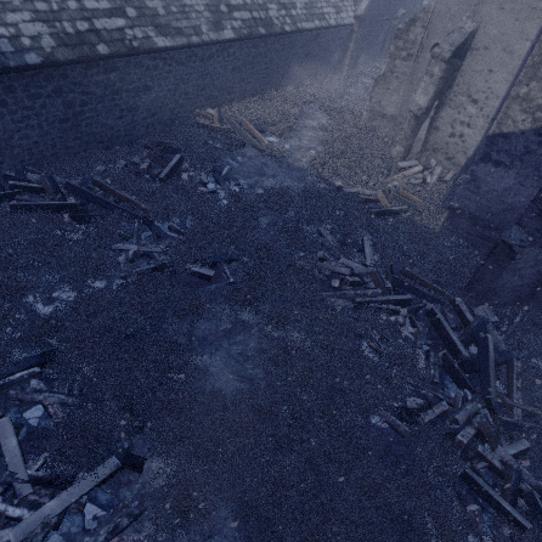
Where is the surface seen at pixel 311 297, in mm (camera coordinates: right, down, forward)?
(933, 613, 8736)

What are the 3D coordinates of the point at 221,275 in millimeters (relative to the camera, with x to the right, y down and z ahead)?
(-1161, 129, 9345)

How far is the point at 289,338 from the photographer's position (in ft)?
26.6

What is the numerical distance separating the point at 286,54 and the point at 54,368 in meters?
17.8

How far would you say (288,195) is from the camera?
12.1m

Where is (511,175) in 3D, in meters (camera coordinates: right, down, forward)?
(6.74, -2.64, 10.89)

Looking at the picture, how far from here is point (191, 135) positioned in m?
14.1

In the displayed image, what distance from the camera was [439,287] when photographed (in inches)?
388

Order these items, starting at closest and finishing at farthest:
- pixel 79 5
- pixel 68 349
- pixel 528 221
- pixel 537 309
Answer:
pixel 68 349 → pixel 528 221 → pixel 537 309 → pixel 79 5

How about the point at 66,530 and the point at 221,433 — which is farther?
the point at 221,433

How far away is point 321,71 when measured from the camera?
75.6 ft

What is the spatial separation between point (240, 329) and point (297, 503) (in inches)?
142

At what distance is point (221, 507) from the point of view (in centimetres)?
552

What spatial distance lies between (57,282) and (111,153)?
5.15 meters

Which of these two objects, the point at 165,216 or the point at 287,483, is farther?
the point at 165,216

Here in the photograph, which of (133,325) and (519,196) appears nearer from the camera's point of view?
(133,325)

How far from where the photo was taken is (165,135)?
541 inches

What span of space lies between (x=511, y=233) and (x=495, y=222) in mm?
3523

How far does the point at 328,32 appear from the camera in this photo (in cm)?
2169

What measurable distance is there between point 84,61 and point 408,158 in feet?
37.9

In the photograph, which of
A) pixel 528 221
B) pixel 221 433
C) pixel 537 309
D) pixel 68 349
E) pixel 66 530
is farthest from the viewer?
pixel 537 309

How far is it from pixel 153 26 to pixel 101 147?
13.4 feet

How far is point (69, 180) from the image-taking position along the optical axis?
416 inches
